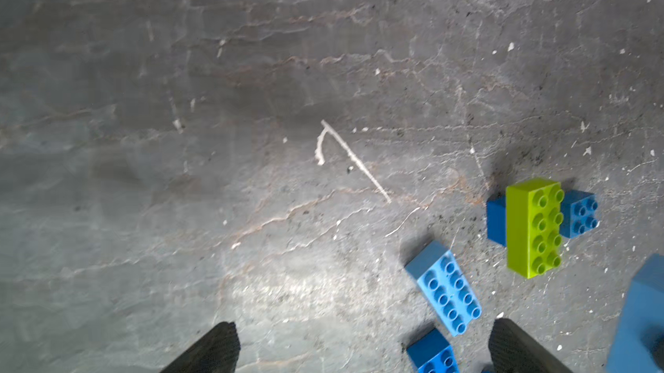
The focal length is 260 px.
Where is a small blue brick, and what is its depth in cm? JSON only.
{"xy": [433, 269], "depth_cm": 18.5}
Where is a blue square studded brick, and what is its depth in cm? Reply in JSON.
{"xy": [580, 202], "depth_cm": 23.3}
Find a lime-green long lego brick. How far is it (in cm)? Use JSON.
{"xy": [533, 197], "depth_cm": 18.1}
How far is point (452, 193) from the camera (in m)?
0.203
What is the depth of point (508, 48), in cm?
19.8
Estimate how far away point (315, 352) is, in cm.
18.6
